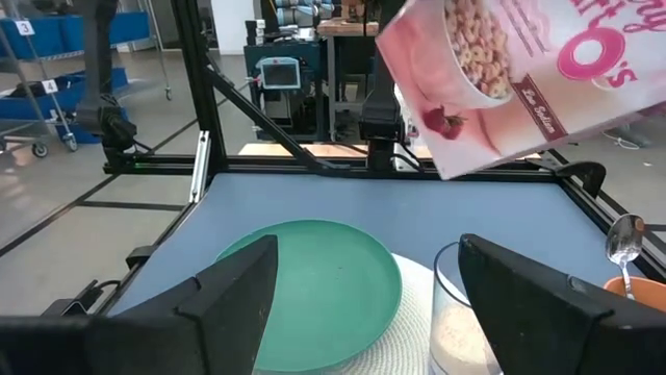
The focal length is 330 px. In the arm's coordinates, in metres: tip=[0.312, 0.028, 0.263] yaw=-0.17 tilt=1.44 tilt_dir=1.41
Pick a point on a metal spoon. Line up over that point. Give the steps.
Metal spoon: at (623, 239)
Where the gripper would land: below the image
Offset right in the image ≈ 0.257 m
Offset up in the image ≈ 0.165 m
Image right, in the arm's axes = (cos(yaw), sin(yaw)) = (cos(-0.17), sin(-0.17)) = (0.986, -0.169)
Image up, in the arm's axes = (-sin(yaw), cos(yaw)) = (0.169, 0.986)
Move = offset right × image right + offset up × image up = 0.257 × (0.986, -0.169) + 0.165 × (0.169, 0.986) = (0.281, 0.119) m
Goal = tip + move = (0.312, 0.028) + (0.281, 0.119) = (0.593, 0.147) m
Distance to move = √(0.281² + 0.119²) = 0.305 m
Lined up before the move (within 0.02 m)? 0.305 ≥ 0.02, so no
